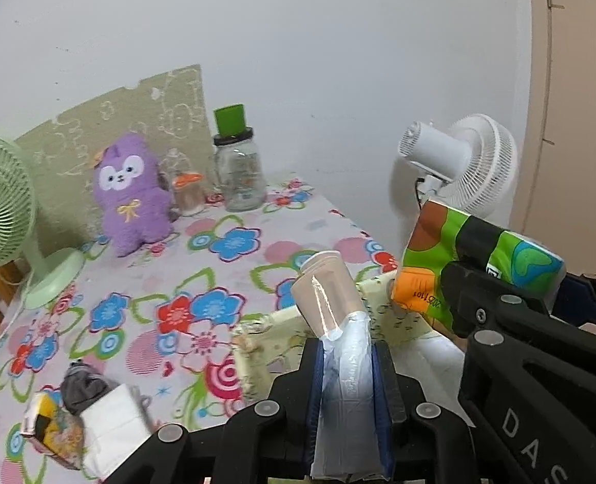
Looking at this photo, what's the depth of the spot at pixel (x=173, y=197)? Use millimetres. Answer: I'd say 576 millimetres.
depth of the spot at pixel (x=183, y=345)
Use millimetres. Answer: I'd estimate 324 millimetres.
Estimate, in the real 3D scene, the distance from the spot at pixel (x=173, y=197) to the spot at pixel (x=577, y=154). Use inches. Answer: Looks like 45.7 inches.
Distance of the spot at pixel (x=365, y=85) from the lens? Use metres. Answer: It's about 0.686 metres away.
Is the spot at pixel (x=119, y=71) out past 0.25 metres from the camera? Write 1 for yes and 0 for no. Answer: 1
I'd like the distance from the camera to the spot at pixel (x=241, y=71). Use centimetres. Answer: Approximately 58.1 centimetres.
